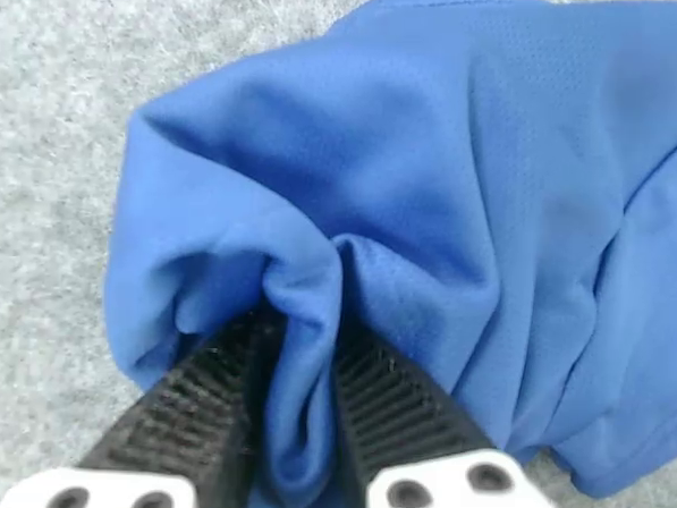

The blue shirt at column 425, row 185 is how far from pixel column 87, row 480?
8.4 cm

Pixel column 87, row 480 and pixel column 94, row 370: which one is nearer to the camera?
pixel column 87, row 480

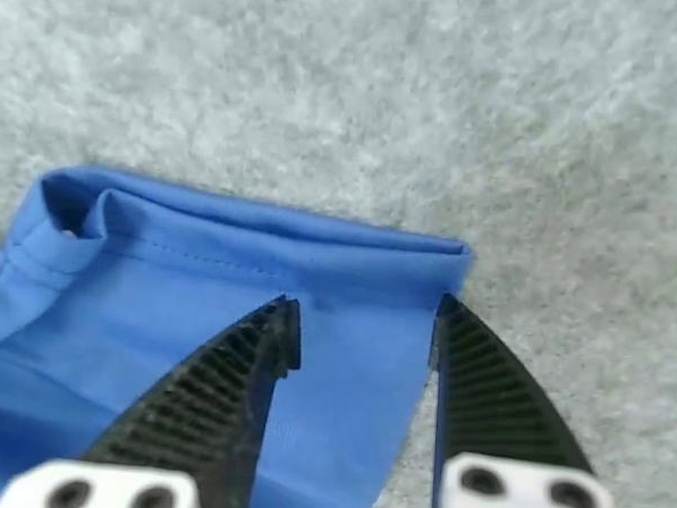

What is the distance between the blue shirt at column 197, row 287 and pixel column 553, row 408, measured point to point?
8.8 cm

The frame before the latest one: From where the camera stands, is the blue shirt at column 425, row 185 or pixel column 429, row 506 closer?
pixel column 429, row 506

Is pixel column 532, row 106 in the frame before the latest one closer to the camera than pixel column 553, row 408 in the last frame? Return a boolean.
false

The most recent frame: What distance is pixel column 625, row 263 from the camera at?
11.7 cm

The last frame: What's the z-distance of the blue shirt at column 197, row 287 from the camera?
13.5 cm

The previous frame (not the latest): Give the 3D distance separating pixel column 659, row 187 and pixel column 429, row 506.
12.6 cm

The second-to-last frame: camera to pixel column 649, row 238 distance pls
15.2 cm

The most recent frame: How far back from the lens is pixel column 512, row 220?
11.4 cm

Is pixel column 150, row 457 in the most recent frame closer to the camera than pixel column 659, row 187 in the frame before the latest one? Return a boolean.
true

